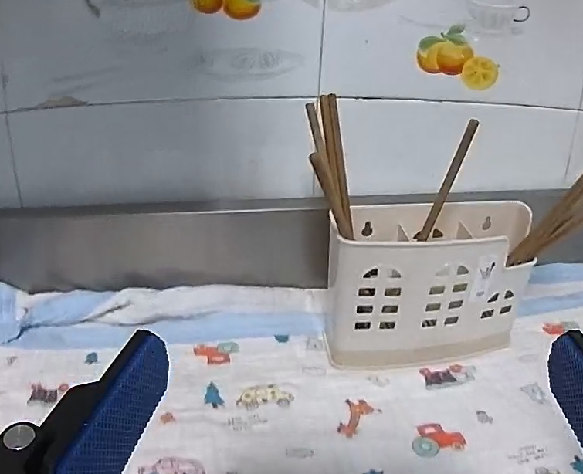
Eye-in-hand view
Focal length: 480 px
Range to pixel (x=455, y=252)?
~37.7 cm
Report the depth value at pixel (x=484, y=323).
~43.1 cm
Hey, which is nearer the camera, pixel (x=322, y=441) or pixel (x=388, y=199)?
pixel (x=322, y=441)
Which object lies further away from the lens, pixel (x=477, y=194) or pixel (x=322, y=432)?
pixel (x=477, y=194)
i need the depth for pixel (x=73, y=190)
~47.2 cm
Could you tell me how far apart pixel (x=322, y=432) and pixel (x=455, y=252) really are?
~18.7 cm
